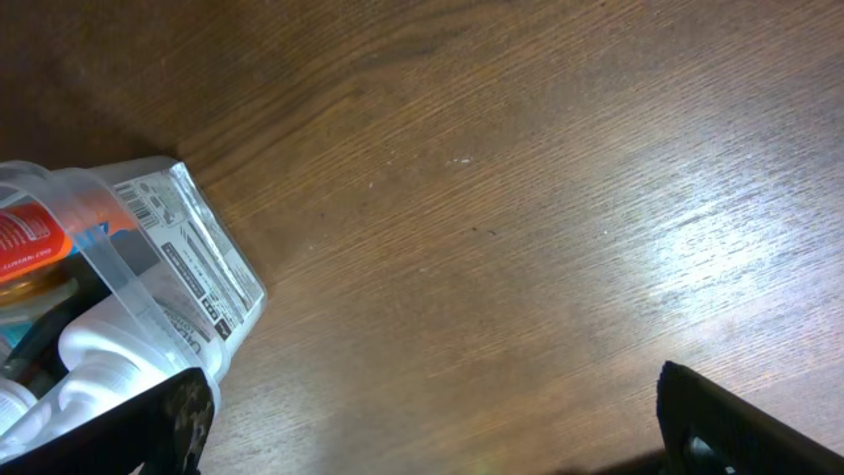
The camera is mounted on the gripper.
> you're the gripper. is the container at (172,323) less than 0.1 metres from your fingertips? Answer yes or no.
No.
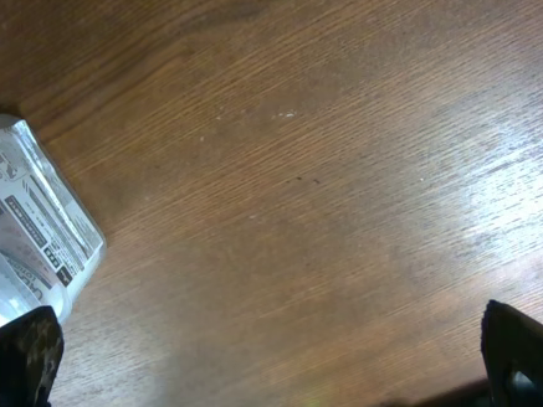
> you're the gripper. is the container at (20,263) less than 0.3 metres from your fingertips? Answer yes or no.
Yes.
